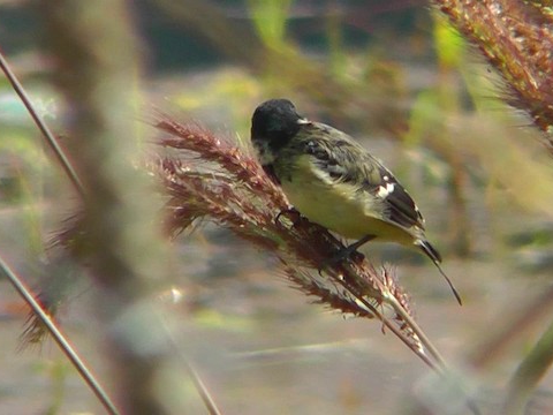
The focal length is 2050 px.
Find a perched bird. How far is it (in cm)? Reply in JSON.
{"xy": [336, 180], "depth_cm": 83.3}
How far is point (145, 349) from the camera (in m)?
0.44
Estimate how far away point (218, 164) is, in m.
0.61
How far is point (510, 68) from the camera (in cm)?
53.3
